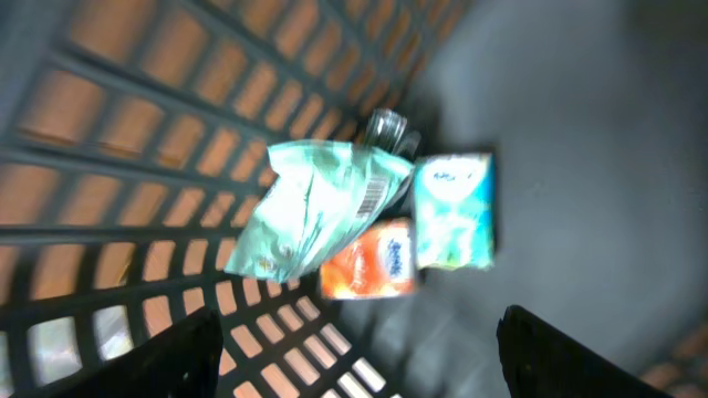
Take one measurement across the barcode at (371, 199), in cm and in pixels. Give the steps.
True size ≈ 2.4 cm
Edges: (366, 215), (380, 178)
Size in the image = √((380 - 366)² + (215 - 178)²) = 40 px
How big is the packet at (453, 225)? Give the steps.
True size ≈ 7.5 cm
Edges: (453, 156), (454, 268)
Size in the image = √((454 - 453)² + (268 - 156)²) = 112 px
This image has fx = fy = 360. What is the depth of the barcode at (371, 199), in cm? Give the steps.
Depth = focal length × true size / size in the image = 360 × 2.4 / 40 = 21.6 cm
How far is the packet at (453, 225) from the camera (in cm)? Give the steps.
Depth = focal length × true size / size in the image = 360 × 7.5 / 112 = 24.1 cm
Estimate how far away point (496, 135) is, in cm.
26.1
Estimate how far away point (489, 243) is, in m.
0.23
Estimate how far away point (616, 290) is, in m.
0.23
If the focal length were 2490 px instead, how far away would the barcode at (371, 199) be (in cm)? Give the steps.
Depth = focal length × true size / size in the image = 2490 × 2.4 / 40 = 149.4 cm
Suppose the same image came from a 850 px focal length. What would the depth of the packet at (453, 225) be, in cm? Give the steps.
Depth = focal length × true size / size in the image = 850 × 7.5 / 112 = 56.9 cm
